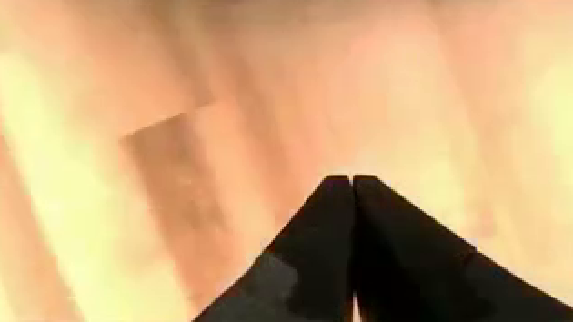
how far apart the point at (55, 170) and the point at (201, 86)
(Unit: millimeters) 70
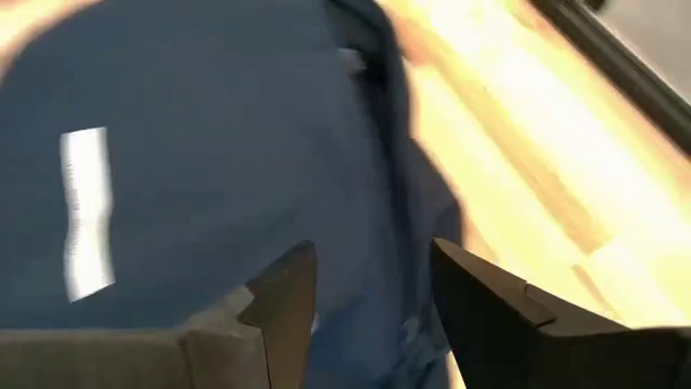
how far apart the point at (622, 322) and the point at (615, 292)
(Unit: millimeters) 23
